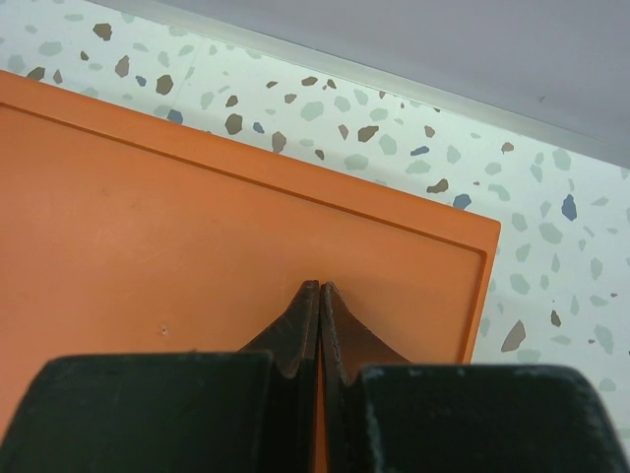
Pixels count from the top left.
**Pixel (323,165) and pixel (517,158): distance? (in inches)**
6.4 inches

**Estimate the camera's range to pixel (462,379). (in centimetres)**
3.2 centimetres

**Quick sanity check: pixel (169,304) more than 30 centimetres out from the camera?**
no

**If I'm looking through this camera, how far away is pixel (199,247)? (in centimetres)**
15.5 centimetres

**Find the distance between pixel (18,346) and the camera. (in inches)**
5.8 inches

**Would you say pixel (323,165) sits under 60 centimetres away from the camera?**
yes

